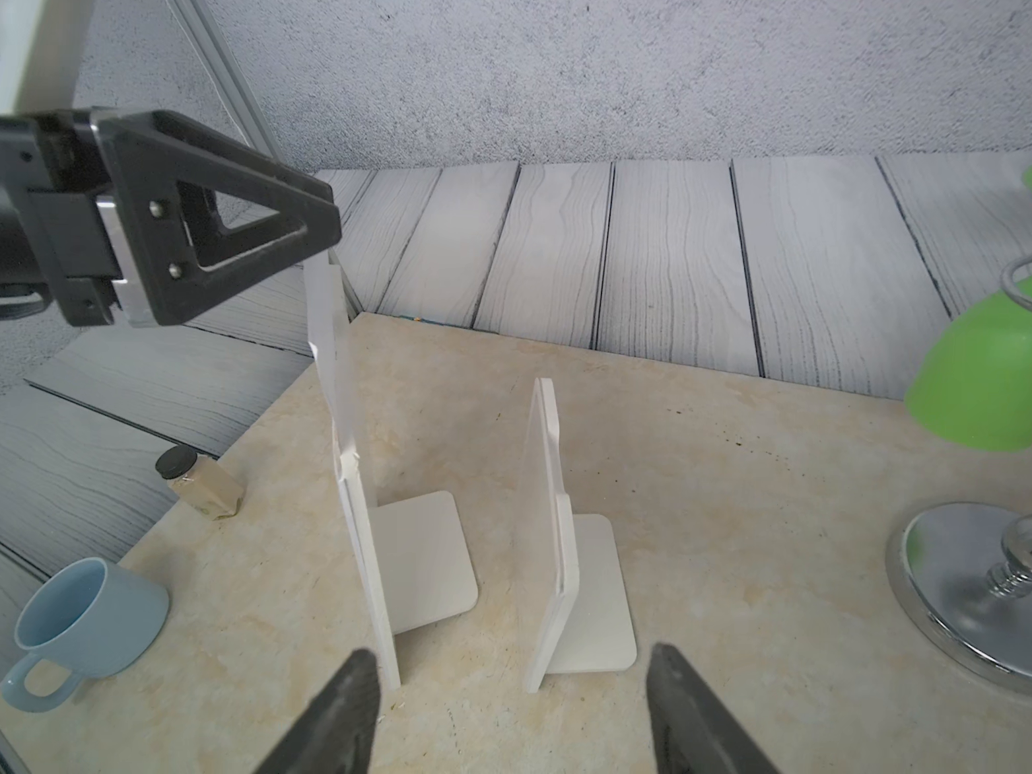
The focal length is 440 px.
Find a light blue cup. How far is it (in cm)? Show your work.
Location: (90, 621)
Opposite edges: (34, 594), (114, 674)
Apparent size = sqrt((114 - 34)^2 + (674 - 594)^2) = 113 px
Actual size: about 11.4 cm
Distance from the camera = focal length * actual size / apparent size = 440 * 11.4 / 113 = 44.4 cm
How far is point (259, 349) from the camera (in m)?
0.741
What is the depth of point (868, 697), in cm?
34.4
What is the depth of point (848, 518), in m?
0.431
